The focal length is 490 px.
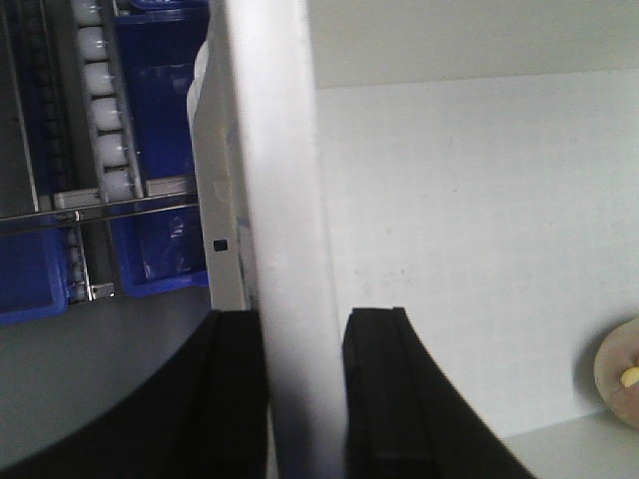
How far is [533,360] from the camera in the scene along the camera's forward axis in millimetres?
358

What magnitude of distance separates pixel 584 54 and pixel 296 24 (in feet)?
1.010

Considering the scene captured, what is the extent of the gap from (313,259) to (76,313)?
104.1cm

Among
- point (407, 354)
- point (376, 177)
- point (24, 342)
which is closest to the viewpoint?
point (407, 354)

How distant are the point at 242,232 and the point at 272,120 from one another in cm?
2.9

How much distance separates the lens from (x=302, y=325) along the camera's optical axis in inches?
3.70

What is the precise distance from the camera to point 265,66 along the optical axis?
94mm

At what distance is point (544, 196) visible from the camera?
1.183ft

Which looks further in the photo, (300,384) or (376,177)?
(376,177)

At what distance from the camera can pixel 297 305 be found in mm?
94

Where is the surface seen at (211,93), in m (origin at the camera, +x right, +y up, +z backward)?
(-0.043, 0.056, -0.224)

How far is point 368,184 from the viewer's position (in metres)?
0.329

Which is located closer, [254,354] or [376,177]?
[254,354]

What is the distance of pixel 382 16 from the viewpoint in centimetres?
23.2

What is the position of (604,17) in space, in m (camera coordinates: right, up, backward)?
(0.171, 0.113, -0.282)

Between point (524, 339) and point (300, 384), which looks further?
point (524, 339)

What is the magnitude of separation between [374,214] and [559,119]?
0.158 meters

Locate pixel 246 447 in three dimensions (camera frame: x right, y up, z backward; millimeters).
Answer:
(-9, -34, -73)

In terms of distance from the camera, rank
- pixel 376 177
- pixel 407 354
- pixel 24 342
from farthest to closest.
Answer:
pixel 24 342 → pixel 376 177 → pixel 407 354

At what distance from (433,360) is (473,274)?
0.888ft

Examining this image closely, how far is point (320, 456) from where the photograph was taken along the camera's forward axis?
9.5 centimetres

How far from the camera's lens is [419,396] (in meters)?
0.079

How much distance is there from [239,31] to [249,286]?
0.167 feet
